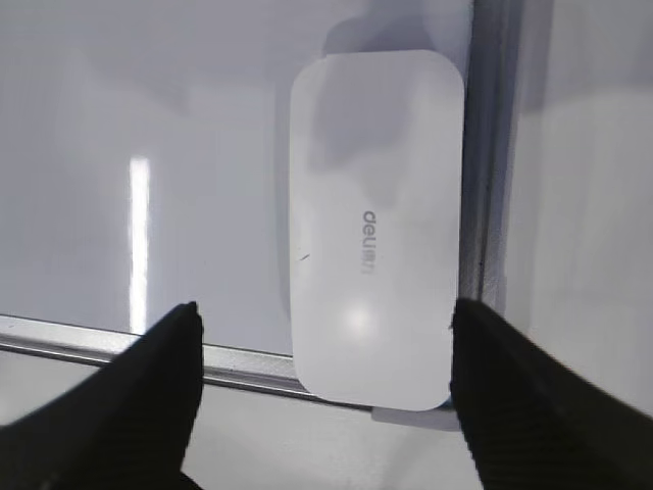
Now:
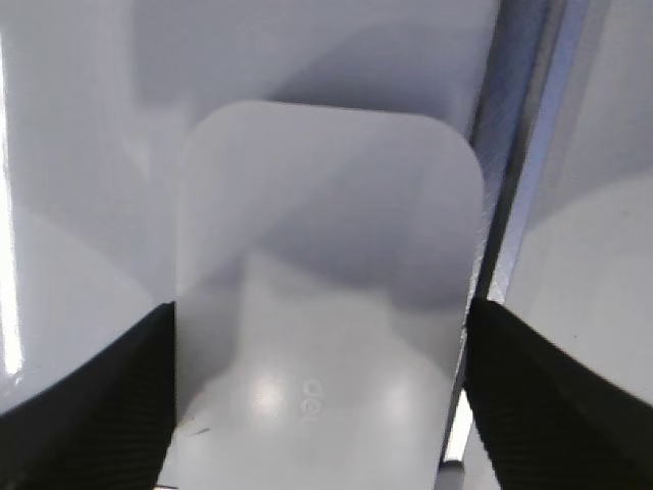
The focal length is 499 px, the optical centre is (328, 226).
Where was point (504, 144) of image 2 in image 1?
[495, 83]
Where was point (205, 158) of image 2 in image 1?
[304, 89]
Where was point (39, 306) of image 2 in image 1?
[205, 223]
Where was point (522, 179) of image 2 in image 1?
[511, 105]
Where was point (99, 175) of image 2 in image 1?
[245, 132]
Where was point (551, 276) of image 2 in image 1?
[550, 181]
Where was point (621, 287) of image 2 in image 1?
[607, 185]
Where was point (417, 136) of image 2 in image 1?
[423, 62]
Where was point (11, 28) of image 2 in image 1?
[202, 51]
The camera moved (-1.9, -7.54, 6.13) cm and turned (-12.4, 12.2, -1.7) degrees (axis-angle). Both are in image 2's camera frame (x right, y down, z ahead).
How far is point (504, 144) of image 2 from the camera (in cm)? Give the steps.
Same point in image 1: (495, 83)
Lens distortion: small
With the camera's turn undone = (495, 83) rotated by (12.4, -12.2, 1.7) degrees = (398, -29)
Disparity in y = -29 - 144 = -173 px
Pixels from centre = -29 - 226 = -255 px
Depth = (focal length * move down - pixels from centre * move ahead) / disparity = (499 * (-7.54) - (-255) * 6.13) / (-173) = (-3762.46 - (-1563.15)) / (-173) = -2199.31 / (-173) = 12.7 cm
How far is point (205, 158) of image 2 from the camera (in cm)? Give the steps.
Same point in image 1: (304, 89)
Lens distortion: small
With the camera's turn undone = (304, 89) rotated by (12.4, -12.2, 1.7) degrees = (193, -47)
Disparity in y = -47 - 158 = -205 px
Pixels from centre = -47 - 226 = -273 px
Depth = (focal length * move down - pixels from centre * move ahead) / disparity = (499 * (-7.54) - (-273) * 6.13) / (-205) = (-3762.46 - (-1673.49)) / (-205) = -2088.97 / (-205) = 10.2 cm
